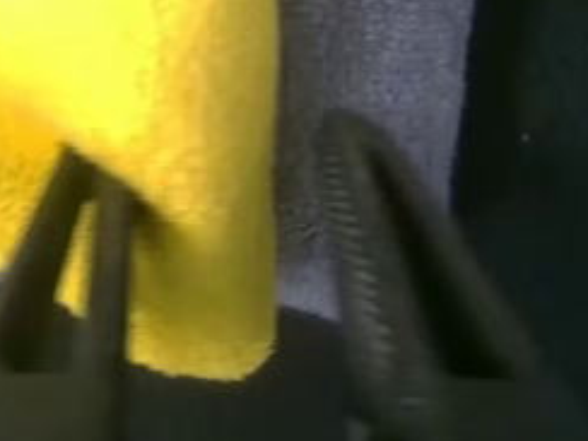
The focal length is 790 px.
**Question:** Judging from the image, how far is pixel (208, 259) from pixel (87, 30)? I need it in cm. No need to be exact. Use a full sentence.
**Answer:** The Euclidean distance from pixel (208, 259) to pixel (87, 30) measures 5 cm.

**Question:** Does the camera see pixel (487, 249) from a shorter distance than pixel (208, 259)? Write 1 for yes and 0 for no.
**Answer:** 0

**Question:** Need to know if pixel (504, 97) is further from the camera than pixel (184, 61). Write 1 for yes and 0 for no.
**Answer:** 1

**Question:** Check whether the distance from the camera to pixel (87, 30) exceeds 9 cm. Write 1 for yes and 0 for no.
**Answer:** 1

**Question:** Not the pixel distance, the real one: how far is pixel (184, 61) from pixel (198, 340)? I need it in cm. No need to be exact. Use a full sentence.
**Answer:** The direct distance between pixel (184, 61) and pixel (198, 340) works out to 6 cm.

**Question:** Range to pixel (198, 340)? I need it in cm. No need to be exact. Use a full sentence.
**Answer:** From the lens, pixel (198, 340) is about 15 cm away.

